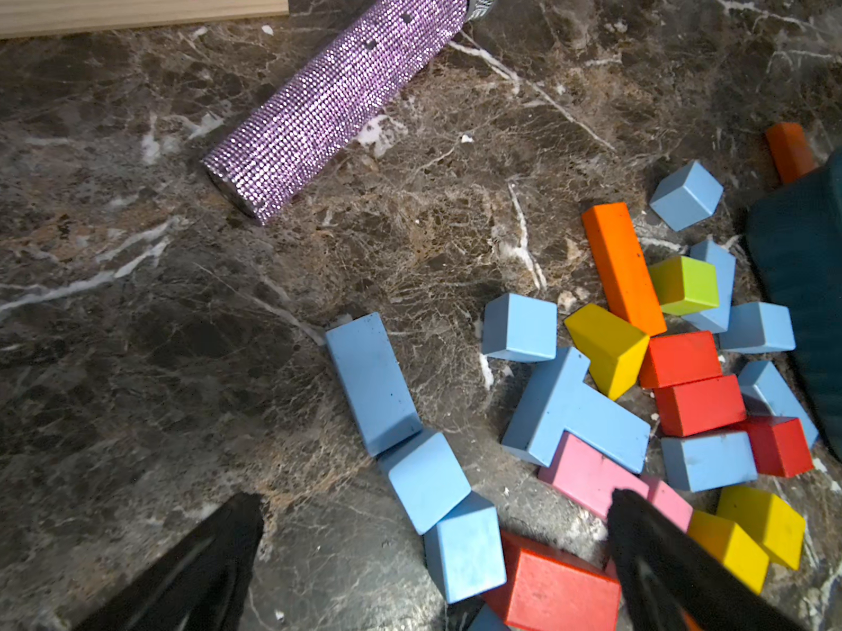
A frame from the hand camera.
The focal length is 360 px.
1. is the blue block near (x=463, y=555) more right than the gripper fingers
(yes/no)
Yes.
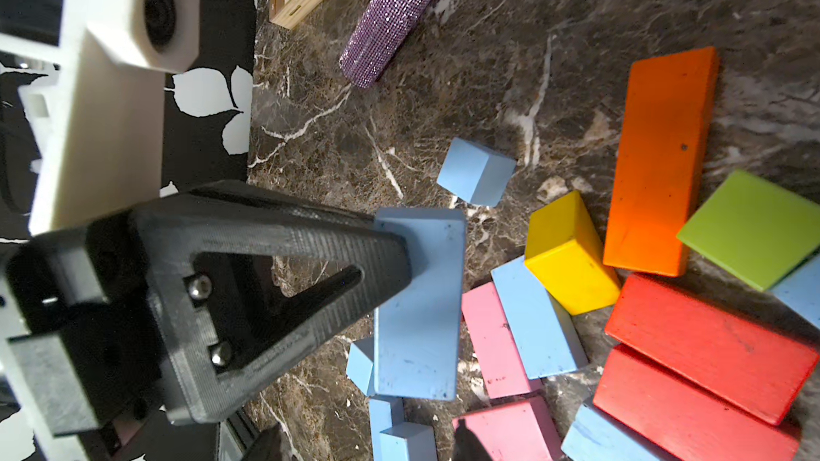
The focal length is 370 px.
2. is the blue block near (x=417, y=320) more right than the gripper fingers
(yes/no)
Yes.
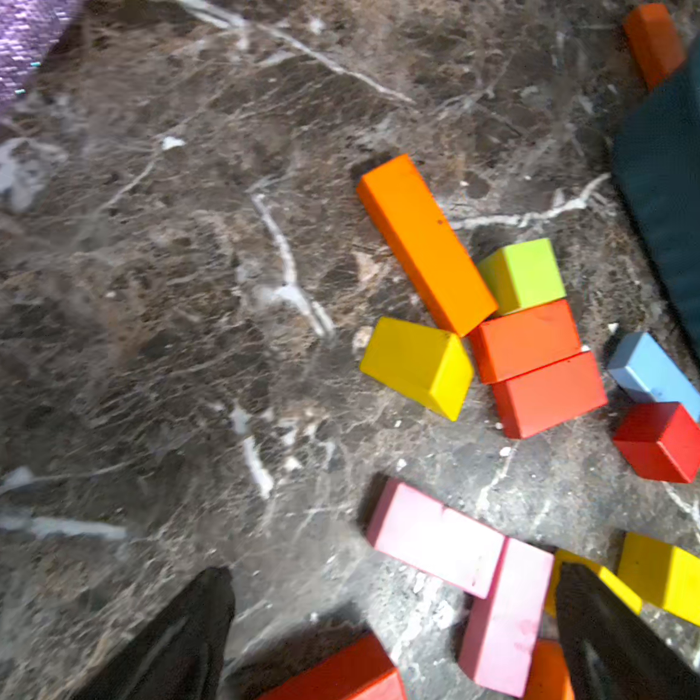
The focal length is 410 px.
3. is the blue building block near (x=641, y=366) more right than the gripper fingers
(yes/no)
Yes.
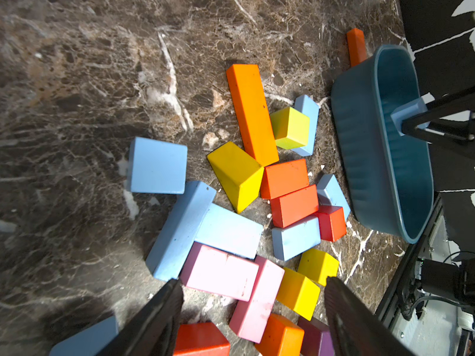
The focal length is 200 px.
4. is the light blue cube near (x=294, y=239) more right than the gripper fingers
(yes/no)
Yes.
